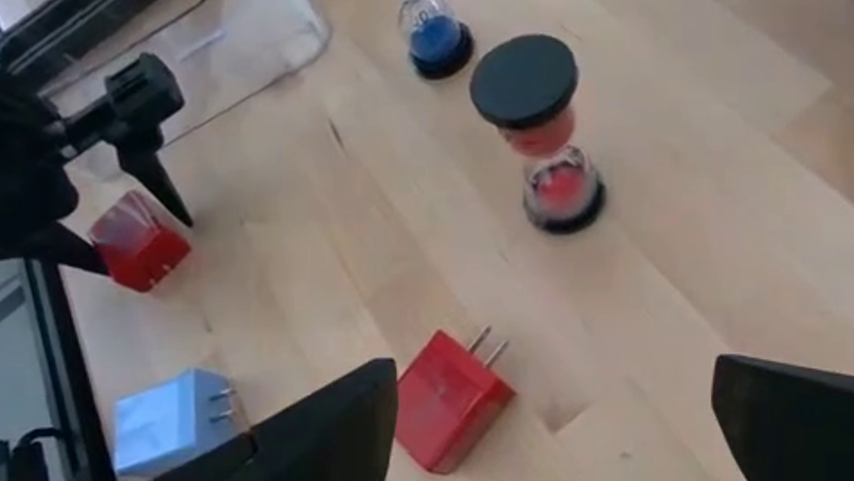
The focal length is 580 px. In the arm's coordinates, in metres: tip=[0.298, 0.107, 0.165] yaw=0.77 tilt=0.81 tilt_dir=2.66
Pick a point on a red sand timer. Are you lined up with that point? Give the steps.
Red sand timer: pixel (524, 81)
Spot straight below the gripper: (654, 469)
Error right in the picture ≈ -0.031 m
Error up in the picture ≈ 0.148 m
Picture right, in the arm's axes = (cos(yaw), sin(yaw)) = (cos(0.77), sin(0.77)) = (0.718, 0.696)
Picture up, in the arm's axes = (-sin(yaw), cos(yaw)) = (-0.696, 0.718)
Move = error right × picture right + error up × picture up = -0.031 × (0.718, 0.696) + 0.148 × (-0.696, 0.718) = (-0.125, 0.085) m
Target = tip + move = (0.298, 0.107) + (-0.125, 0.085) = (0.173, 0.192) m
Distance to move = √((-0.125)² + 0.085²) = 0.151 m
Lined up (within 0.02 m)? 0.151 ≥ 0.02, so no
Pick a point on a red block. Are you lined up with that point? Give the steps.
Red block: pixel (136, 233)
Spot straight below the gripper: (654, 469)
Error right in the picture ≈ -0.318 m
Error up in the picture ≈ 0.154 m
Picture right, in the arm's axes = (cos(yaw), sin(yaw)) = (cos(0.77), sin(0.77)) = (0.718, 0.696)
Picture up, in the arm's axes = (-sin(yaw), cos(yaw)) = (-0.696, 0.718)
Move = error right × picture right + error up × picture up = -0.318 × (0.718, 0.696) + 0.154 × (-0.696, 0.718) = (-0.336, -0.111) m
Target = tip + move = (0.298, 0.107) + (-0.336, -0.111) = (-0.038, -0.004) m
Distance to move = √((-0.336)² + (-0.111)²) = 0.354 m
Lined up (within 0.02 m)? 0.354 ≥ 0.02, so no
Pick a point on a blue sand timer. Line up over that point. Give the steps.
Blue sand timer: pixel (436, 36)
Spot straight below the gripper: (654, 469)
Error right in the picture ≈ -0.112 m
Error up in the picture ≈ 0.273 m
Picture right, in the arm's axes = (cos(yaw), sin(yaw)) = (cos(0.77), sin(0.77)) = (0.718, 0.696)
Picture up, in the arm's axes = (-sin(yaw), cos(yaw)) = (-0.696, 0.718)
Move = error right × picture right + error up × picture up = -0.112 × (0.718, 0.696) + 0.273 × (-0.696, 0.718) = (-0.270, 0.118) m
Target = tip + move = (0.298, 0.107) + (-0.270, 0.118) = (0.028, 0.225) m
Distance to move = √((-0.270)² + 0.118²) = 0.295 m
Lined up before moving (within 0.02 m)? 0.295 ≥ 0.02, so no
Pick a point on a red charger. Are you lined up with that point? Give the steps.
Red charger: pixel (458, 396)
Spot straight below the gripper: (654, 469)
Error right in the picture ≈ -0.086 m
Error up in the picture ≈ 0.033 m
Picture right, in the arm's axes = (cos(yaw), sin(yaw)) = (cos(0.77), sin(0.77)) = (0.718, 0.696)
Picture up, in the arm's axes = (-sin(yaw), cos(yaw)) = (-0.696, 0.718)
Move = error right × picture right + error up × picture up = -0.086 × (0.718, 0.696) + 0.033 × (-0.696, 0.718) = (-0.085, -0.036) m
Target = tip + move = (0.298, 0.107) + (-0.085, -0.036) = (0.213, 0.071) m
Distance to move = √((-0.085)² + (-0.036)²) = 0.092 m
Lined up (within 0.02 m)? 0.092 ≥ 0.02, so no
